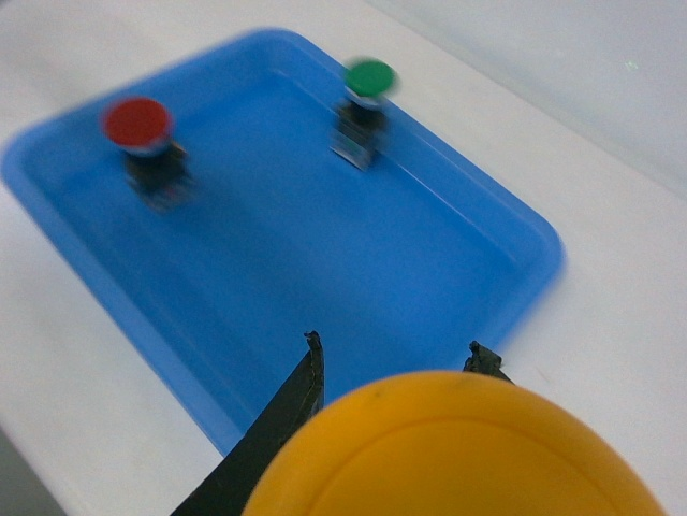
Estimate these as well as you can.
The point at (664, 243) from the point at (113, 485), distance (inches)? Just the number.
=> 17.0
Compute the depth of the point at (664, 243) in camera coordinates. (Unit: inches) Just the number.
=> 14.1
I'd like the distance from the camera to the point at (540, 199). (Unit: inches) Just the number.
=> 14.4
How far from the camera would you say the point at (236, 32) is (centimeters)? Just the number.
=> 42.6
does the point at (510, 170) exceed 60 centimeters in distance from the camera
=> no
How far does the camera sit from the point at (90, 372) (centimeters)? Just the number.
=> 25.2
